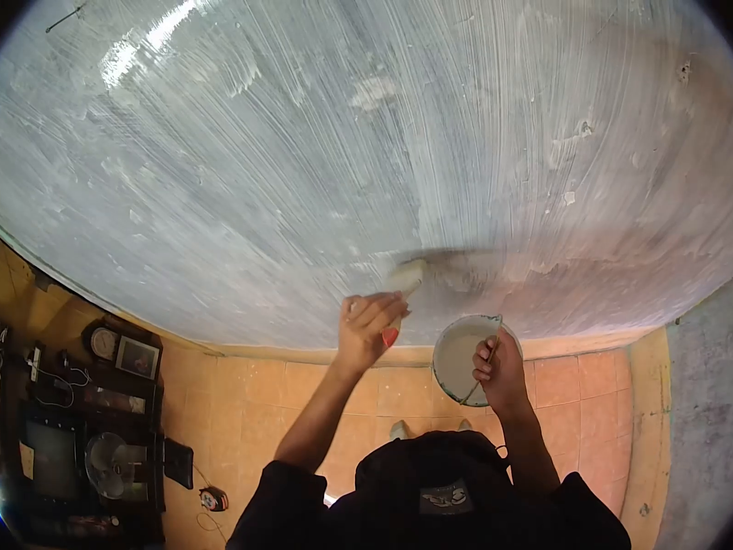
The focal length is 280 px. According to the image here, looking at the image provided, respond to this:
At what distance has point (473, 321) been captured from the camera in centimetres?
52.3

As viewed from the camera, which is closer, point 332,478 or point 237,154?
point 237,154

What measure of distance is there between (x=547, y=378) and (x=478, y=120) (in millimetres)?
1605

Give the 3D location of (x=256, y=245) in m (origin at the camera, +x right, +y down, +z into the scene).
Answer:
(-0.200, -0.056, 0.488)

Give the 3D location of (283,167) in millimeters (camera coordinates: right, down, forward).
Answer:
(-104, -136, 326)

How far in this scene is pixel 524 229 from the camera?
1.318 ft

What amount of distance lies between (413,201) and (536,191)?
17.7 cm

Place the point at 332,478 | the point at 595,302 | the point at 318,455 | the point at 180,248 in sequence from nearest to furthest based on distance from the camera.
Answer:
the point at 318,455
the point at 180,248
the point at 595,302
the point at 332,478

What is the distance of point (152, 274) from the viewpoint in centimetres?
64.2

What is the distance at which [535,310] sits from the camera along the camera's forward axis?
28.37 inches

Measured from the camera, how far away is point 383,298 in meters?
0.41

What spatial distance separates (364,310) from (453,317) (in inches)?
17.32

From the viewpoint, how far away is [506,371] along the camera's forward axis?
33.6cm

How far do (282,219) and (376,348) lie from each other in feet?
0.80

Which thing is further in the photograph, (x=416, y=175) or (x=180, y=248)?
(x=180, y=248)

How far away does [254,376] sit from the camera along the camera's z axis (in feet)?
5.45

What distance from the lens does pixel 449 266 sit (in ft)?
1.72

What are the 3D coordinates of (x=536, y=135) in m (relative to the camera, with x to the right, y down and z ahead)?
(0.191, -0.159, 0.247)

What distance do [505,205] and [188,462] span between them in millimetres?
2271

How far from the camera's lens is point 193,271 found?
0.60 metres

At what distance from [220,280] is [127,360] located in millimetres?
1937

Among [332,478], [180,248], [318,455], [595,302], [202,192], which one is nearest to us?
[202,192]
